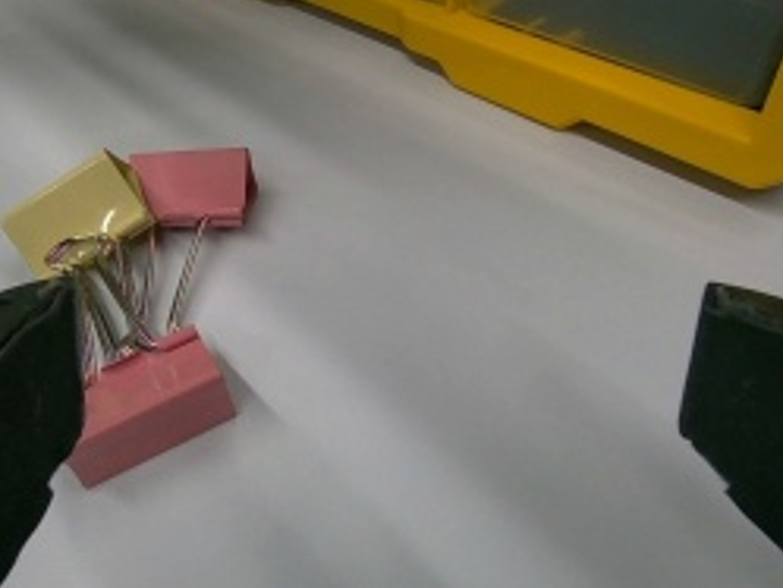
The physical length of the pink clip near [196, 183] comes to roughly 3.7 cm.
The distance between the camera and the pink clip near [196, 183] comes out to 22.5 cm.
